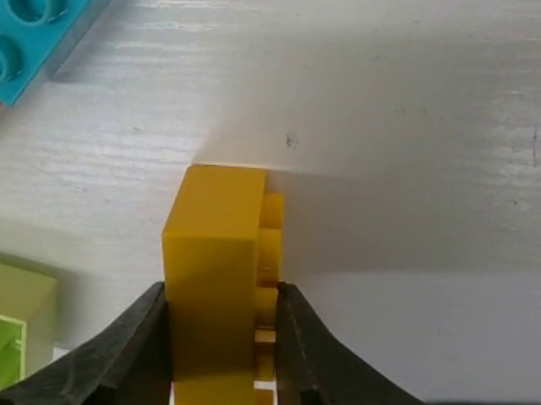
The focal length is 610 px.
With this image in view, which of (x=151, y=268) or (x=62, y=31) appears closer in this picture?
(x=62, y=31)

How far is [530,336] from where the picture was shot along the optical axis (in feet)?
0.520

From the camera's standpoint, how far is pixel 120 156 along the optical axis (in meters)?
0.147

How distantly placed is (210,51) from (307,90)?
0.023 m

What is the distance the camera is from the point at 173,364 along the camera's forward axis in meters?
0.135

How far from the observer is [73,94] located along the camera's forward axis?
0.461 ft

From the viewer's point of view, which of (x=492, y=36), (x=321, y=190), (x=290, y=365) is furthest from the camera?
(x=321, y=190)

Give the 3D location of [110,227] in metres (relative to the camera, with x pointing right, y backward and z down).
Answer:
(-0.042, -0.157, 0.006)

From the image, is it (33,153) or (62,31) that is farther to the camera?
(33,153)

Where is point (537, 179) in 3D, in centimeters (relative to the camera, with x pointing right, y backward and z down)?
(6.0, -13.8, -0.5)

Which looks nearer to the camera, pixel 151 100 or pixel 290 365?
pixel 290 365

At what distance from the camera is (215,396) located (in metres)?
0.139

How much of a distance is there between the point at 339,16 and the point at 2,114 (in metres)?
0.083

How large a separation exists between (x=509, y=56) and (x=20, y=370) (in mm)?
139

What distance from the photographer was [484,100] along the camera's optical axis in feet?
0.430

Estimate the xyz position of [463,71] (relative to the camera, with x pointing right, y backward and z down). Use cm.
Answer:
(4.0, -12.9, -2.7)

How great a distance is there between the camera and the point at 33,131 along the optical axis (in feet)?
0.480

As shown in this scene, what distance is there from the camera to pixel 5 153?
150mm

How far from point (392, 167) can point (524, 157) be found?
0.029m

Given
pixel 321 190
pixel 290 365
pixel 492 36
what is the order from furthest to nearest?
pixel 321 190
pixel 492 36
pixel 290 365

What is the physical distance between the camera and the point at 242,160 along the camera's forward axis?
144 mm

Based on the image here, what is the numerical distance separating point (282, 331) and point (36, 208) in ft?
0.254

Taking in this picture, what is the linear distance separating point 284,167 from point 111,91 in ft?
0.143
